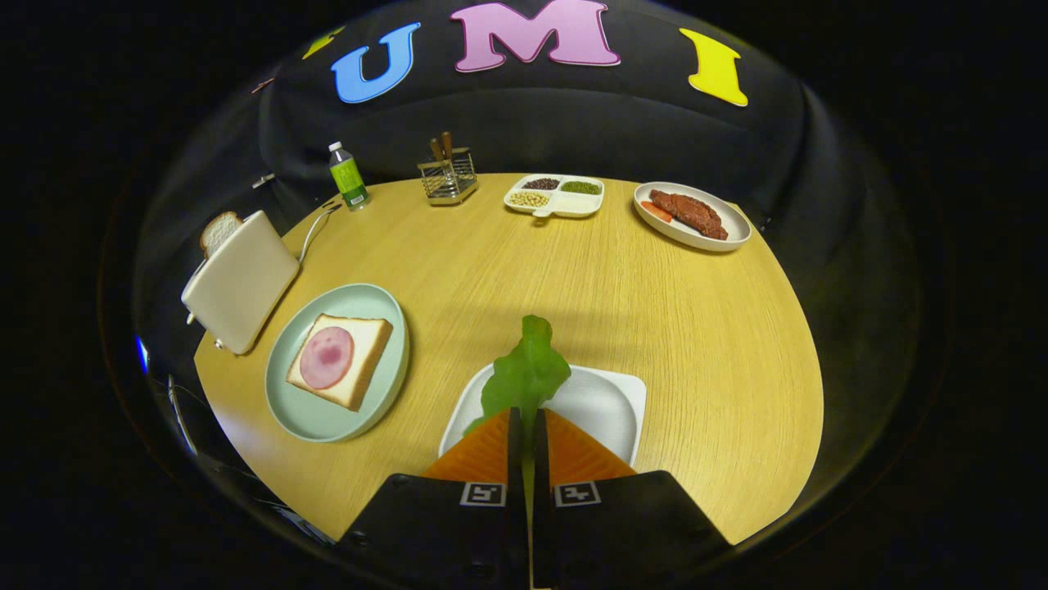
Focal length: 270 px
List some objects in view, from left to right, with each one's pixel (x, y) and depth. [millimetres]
- pink ham slice: [327, 357]; 208 mm
- green bottle: [343, 167]; 417 mm
- bread slice: [370, 337]; 232 mm
- metal wire basket: [451, 181]; 428 mm
- white plate: [562, 204]; 393 mm
- white plate: [609, 406]; 191 mm
- brown cooked meat: [694, 213]; 336 mm
- white plate: [739, 230]; 323 mm

